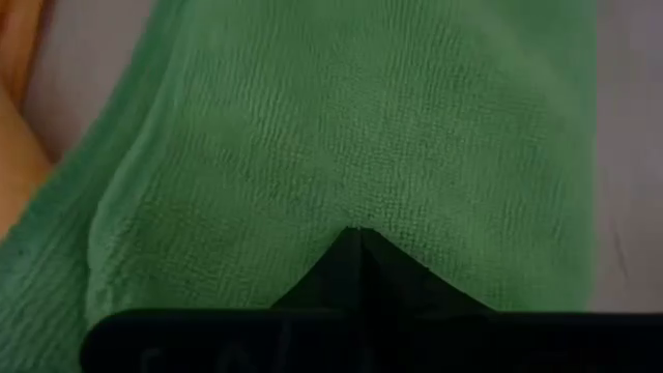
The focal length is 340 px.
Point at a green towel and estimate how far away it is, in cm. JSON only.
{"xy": [312, 117], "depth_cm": 11.1}
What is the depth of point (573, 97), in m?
0.132
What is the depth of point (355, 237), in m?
0.097
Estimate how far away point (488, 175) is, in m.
0.118
